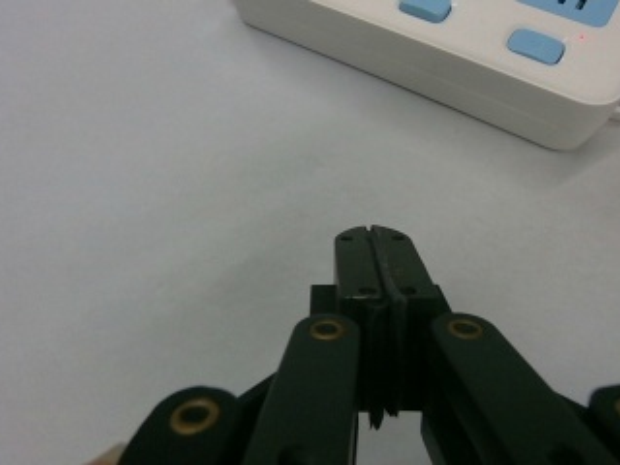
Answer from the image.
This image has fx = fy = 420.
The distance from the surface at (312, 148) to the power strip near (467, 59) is 2.6 inches.
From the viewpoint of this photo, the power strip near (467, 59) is 5.6 inches away.
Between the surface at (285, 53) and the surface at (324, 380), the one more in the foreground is the surface at (324, 380).
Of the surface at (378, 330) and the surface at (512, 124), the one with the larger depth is the surface at (512, 124).
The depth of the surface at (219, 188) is 6.7 inches.
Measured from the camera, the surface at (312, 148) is 6.8 inches away.
